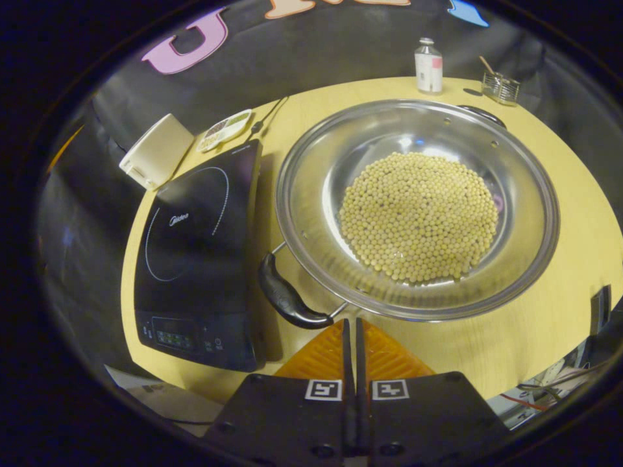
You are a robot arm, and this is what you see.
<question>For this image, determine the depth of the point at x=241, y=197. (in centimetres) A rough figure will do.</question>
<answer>24 centimetres</answer>
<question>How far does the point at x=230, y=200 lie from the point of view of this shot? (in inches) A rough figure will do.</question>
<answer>10 inches</answer>
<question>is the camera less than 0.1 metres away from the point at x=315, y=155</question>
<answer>no</answer>
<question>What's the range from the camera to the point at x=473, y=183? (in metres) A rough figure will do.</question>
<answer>0.19 metres</answer>
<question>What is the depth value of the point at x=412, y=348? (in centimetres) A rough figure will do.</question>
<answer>15 centimetres</answer>
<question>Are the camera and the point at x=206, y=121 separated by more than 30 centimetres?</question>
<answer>yes</answer>
